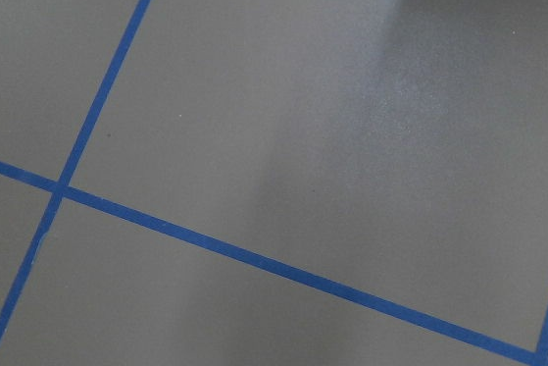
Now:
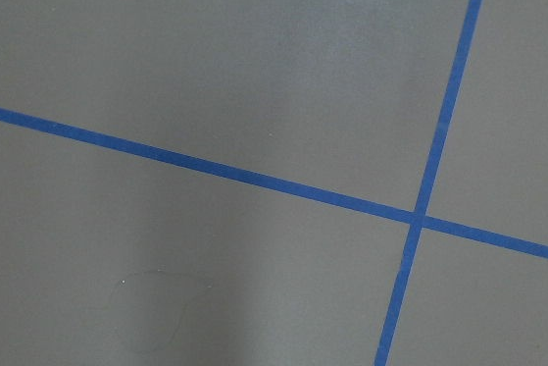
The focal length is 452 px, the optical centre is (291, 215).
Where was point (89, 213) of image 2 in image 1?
[186, 317]
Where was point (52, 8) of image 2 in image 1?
[180, 115]
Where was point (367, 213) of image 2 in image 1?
[481, 348]
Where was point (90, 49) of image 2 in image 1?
[210, 155]
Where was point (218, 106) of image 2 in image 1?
[329, 220]
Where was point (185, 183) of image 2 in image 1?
[288, 295]
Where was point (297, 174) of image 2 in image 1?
[406, 297]
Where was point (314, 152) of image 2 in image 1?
[426, 276]
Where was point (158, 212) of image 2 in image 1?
[256, 323]
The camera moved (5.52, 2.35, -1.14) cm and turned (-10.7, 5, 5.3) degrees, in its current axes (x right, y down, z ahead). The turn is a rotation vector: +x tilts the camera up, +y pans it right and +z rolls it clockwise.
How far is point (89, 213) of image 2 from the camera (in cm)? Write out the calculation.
Match in image 1: (186, 317)
Lens distortion: small
Corrected for the turn = (186, 317) rotated by (10.7, -5, -5.3) degrees = (153, 243)
Shift in x = 153 − 89 = 64 px
Pixels from centre = 153 − 291 = -138 px
Depth = (focal length × move right − pixels from centre × move ahead) ÷ shift = (452 × 5.52 − (-138) × (-1.14)) ÷ 64 = (2495.04 − 157.32) ÷ 64 = 2337.72 ÷ 64 = 36.5 cm
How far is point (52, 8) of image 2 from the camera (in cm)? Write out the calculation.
Match in image 1: (180, 115)
Lens distortion: small
Corrected for the turn = (180, 115) rotated by (10.7, -5, -5.3) degrees = (115, 31)
Shift in x = 115 − 52 = 63 px
Pixels from centre = 115 − 291 = -176 px
Depth = (focal length × move right − pixels from centre × move ahead) ÷ shift = (452 × 5.52 − (-176) × (-1.14)) ÷ 63 = (2495.04 − 200.64) ÷ 63 = 2294.4 ÷ 63 = 36.4 cm
